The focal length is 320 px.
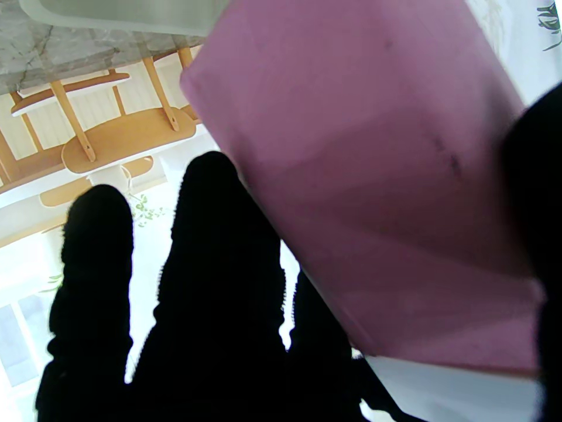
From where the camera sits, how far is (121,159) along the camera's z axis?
0.400 meters

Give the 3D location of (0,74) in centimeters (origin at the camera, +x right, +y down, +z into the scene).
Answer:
(-30.3, -14.8, 30.8)

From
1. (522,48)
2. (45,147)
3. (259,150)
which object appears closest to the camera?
(259,150)

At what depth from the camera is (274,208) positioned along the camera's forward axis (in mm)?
99

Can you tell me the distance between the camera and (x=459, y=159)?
70 mm

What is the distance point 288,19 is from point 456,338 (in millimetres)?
90

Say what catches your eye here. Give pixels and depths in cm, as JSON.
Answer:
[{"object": "pink blade", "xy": [370, 176], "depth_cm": 7.9}]

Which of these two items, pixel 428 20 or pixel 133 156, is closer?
pixel 428 20

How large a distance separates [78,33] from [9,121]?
0.571 ft

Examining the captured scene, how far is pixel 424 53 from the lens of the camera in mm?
66

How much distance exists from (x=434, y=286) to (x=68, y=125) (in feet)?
1.498

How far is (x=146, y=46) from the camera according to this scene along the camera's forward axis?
390mm

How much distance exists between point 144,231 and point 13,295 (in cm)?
17.2

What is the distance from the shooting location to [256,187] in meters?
0.099

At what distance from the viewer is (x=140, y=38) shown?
360 mm

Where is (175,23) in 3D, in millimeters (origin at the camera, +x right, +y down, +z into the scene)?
(-88, -156, 257)

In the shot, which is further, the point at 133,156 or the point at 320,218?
the point at 133,156

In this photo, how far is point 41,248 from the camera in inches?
14.15
